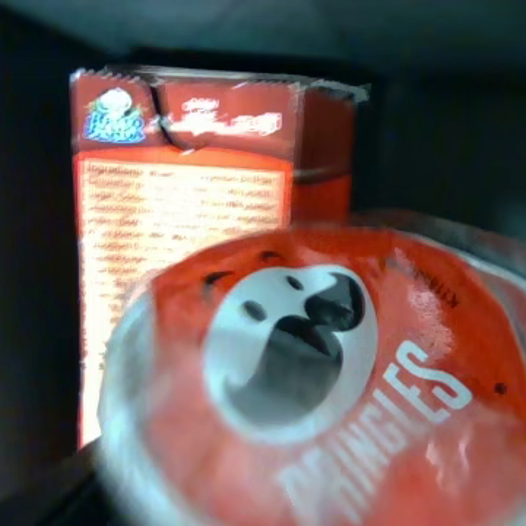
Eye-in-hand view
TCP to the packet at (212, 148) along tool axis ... 0.046 metres
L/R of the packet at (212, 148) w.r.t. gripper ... left
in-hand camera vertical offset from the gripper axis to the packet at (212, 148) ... up 0.048 metres
